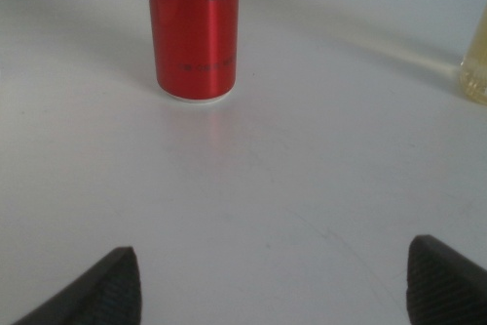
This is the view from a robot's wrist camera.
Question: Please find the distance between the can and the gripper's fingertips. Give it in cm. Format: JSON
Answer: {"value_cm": 20.8}

